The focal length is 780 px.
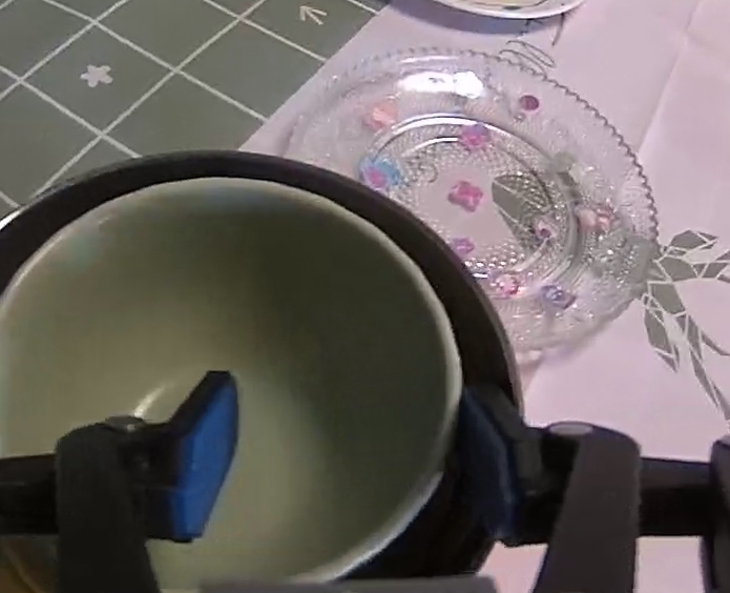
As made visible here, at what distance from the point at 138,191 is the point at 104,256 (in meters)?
0.01

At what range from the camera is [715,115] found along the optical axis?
1.220ft

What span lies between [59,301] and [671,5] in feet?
1.32

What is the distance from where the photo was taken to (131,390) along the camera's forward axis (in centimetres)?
16.8

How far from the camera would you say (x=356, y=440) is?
0.16 metres

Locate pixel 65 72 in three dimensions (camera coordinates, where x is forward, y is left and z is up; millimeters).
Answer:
(315, 130, 95)

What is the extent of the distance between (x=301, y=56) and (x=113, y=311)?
0.709ft

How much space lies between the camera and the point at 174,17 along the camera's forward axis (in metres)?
0.34

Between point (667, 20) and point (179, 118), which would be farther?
point (667, 20)

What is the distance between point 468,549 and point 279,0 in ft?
1.00

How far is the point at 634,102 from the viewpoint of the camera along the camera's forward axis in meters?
0.36

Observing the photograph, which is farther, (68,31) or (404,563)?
(68,31)

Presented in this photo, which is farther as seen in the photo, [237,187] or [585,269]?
[585,269]

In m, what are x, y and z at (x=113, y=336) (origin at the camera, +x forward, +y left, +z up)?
(0.162, 0.053, -0.009)

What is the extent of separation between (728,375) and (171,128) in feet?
0.81

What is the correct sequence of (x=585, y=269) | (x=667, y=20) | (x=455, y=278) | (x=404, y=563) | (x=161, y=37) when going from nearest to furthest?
(x=404, y=563)
(x=455, y=278)
(x=585, y=269)
(x=161, y=37)
(x=667, y=20)

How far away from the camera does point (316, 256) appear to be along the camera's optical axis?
0.532 ft

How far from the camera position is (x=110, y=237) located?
0.503ft

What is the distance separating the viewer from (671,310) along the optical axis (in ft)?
0.99

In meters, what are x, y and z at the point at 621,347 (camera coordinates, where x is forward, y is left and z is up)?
(0.288, -0.097, -0.021)

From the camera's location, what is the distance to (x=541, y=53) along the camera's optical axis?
0.37 meters

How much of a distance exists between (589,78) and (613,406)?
0.17 meters

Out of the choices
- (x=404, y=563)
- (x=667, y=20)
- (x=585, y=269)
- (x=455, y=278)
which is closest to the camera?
(x=404, y=563)
